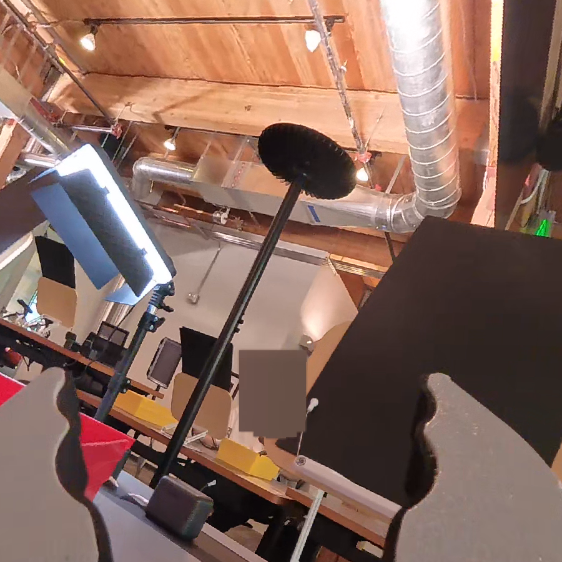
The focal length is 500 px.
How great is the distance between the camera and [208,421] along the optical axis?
2125mm

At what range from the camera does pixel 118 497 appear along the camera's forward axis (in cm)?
64.1

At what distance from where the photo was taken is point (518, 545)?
2.82 inches

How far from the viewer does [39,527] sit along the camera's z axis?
0.069 meters

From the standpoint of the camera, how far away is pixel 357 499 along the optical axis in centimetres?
53.0

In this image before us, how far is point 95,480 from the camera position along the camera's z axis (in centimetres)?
41.3

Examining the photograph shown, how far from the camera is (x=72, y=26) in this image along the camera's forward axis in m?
4.914

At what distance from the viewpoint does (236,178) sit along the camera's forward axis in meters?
4.437

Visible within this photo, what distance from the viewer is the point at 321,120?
4080 mm
